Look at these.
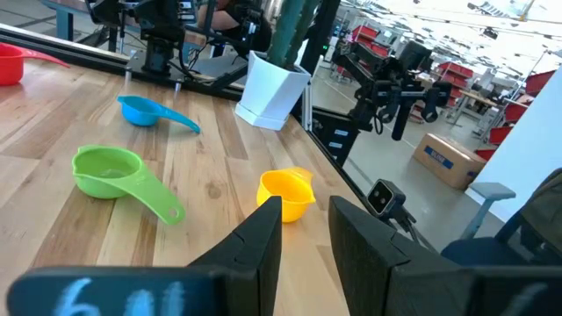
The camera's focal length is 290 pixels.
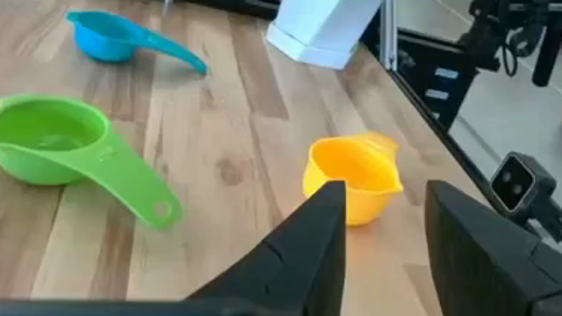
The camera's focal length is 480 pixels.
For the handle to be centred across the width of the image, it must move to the right.
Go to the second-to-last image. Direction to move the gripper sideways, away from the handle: right.
